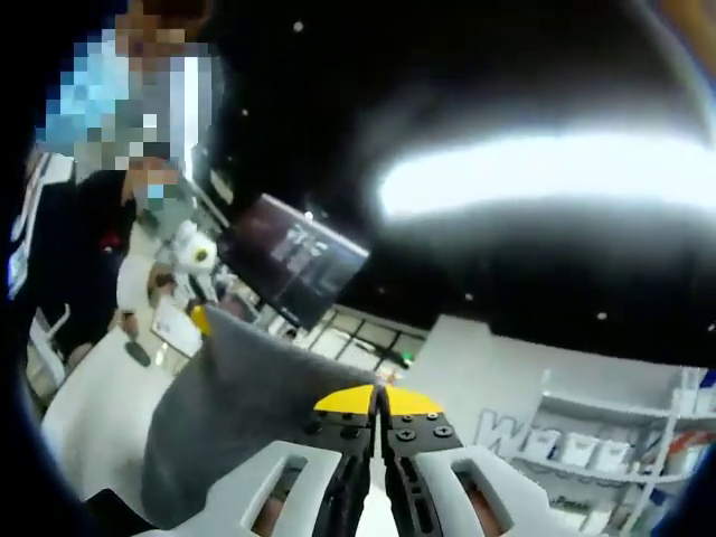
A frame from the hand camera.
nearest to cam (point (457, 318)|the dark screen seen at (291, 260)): The dark screen seen at (291, 260).
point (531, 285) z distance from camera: 2.01 m.
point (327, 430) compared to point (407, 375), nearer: Point (327, 430).
